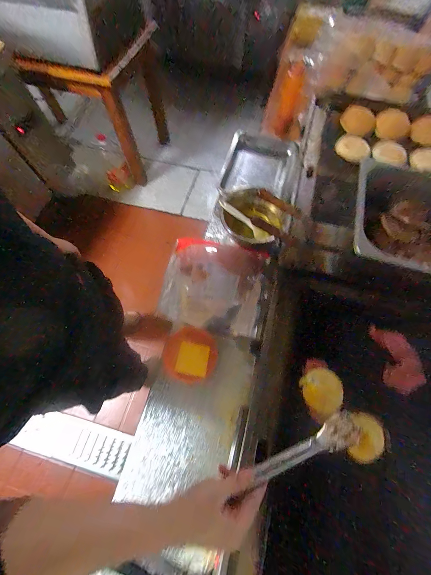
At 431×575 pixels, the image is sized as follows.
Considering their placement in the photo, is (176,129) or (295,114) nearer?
(295,114)

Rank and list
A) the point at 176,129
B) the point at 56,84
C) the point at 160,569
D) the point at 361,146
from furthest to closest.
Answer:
the point at 176,129 → the point at 56,84 → the point at 361,146 → the point at 160,569

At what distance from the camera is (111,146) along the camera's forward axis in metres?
1.59

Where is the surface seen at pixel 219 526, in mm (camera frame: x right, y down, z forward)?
(5, 327, 318)

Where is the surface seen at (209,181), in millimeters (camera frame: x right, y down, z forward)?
(-45, -811, 1781)

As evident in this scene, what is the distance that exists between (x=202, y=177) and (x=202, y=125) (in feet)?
1.09

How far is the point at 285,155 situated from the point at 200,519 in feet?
3.76

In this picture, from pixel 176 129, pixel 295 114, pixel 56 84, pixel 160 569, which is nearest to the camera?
pixel 160 569

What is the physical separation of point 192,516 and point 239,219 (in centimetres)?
69.8

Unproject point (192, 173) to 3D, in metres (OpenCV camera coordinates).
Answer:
(-0.183, -0.899, 1.830)

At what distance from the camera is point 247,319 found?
26.55 inches

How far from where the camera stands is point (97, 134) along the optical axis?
4.983 feet

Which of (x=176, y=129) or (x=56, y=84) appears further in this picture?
(x=176, y=129)

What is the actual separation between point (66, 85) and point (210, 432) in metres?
1.78

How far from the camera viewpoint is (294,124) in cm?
95.9

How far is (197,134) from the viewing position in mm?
1627

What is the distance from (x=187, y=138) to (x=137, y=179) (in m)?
0.49

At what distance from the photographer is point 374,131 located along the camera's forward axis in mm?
812

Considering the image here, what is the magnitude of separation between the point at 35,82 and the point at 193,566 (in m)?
2.07

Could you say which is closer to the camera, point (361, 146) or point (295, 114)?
point (361, 146)

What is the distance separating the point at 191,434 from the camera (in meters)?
0.58

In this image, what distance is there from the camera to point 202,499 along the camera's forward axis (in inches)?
13.31

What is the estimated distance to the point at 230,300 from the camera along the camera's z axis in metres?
0.69
